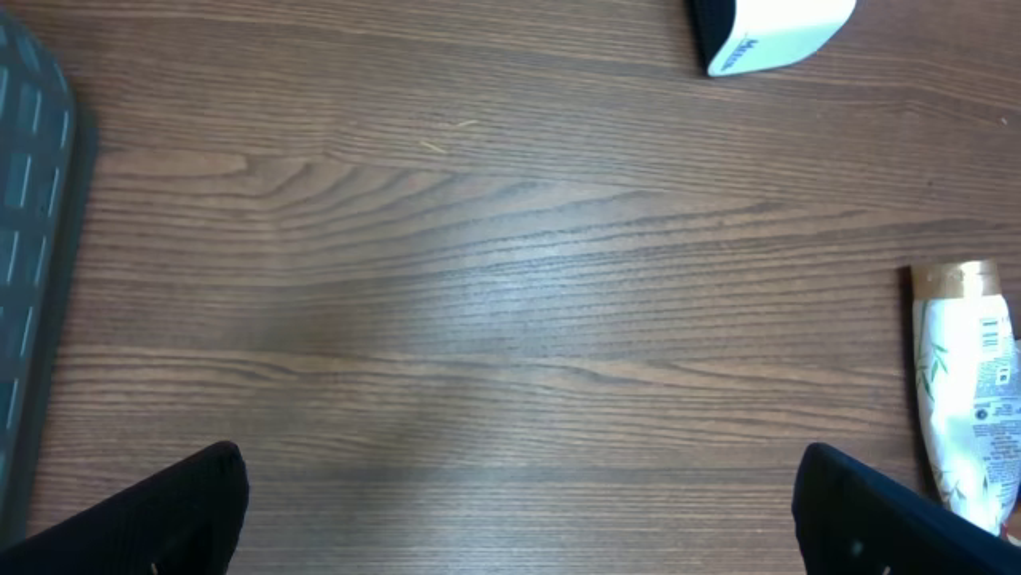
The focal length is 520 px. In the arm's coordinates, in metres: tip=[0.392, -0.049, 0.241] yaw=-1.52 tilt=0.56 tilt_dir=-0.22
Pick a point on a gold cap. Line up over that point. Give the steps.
Gold cap: pixel (969, 278)
Going straight down, the gripper lands at: (448, 370)
Error right in the picture ≈ 0.354 m
Error up in the picture ≈ 0.066 m
Picture right, in the arm's axes = (cos(yaw), sin(yaw)) = (cos(-1.52), sin(-1.52)) = (0.051, -0.999)
Picture up, in the arm's axes = (-sin(yaw), cos(yaw)) = (0.999, 0.051)
Move = error right * picture right + error up * picture up = 0.354 * (0.051, -0.999) + 0.066 * (0.999, 0.051) = (0.084, -0.350) m
Goal = tip + move = (0.392, -0.049) + (0.084, -0.350) = (0.476, -0.399) m
Length of the move = sqrt(0.084^2 + (-0.350)^2) = 0.360 m
Lined up before the move (within 0.02 m)? 0.360 >= 0.02, so no
